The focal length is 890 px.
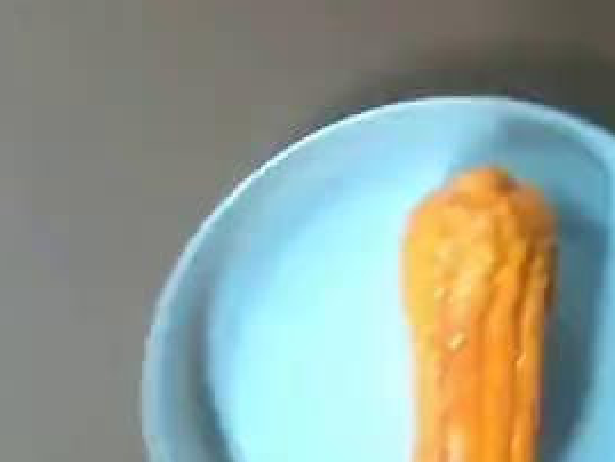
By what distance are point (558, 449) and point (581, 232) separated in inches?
2.94

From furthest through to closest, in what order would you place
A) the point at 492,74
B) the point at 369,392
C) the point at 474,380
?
1. the point at 369,392
2. the point at 492,74
3. the point at 474,380

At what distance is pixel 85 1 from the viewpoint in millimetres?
261

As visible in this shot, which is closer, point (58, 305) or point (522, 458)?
point (522, 458)

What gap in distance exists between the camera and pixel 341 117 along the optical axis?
26.8cm

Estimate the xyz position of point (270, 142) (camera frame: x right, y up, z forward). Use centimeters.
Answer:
(-1.1, 2.6, 27.0)

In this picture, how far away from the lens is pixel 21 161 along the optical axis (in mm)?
271

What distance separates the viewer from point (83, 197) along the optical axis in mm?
274

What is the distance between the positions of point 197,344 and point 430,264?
83mm

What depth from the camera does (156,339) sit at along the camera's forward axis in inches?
10.53

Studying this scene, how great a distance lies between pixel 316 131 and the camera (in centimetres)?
25.4

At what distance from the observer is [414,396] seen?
0.258m

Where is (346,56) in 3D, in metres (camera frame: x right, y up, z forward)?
(0.012, 0.052, 0.264)

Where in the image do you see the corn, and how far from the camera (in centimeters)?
(476,367), 24.2 centimeters

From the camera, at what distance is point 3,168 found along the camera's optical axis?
0.272m

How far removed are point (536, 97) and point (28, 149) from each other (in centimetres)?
15.3

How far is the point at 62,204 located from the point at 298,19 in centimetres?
9.0

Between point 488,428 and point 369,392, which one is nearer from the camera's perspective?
point 488,428
